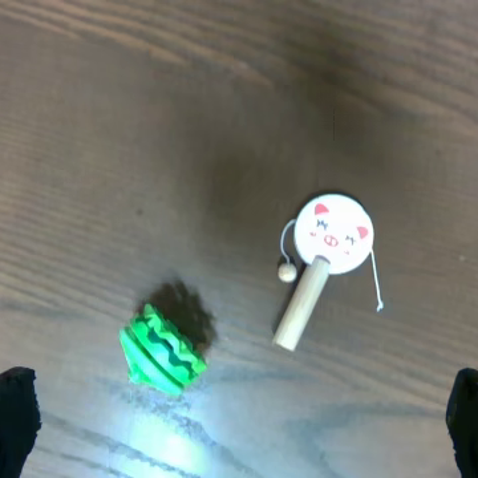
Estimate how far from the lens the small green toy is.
About 23 centimeters.

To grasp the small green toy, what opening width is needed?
About 5 centimeters.

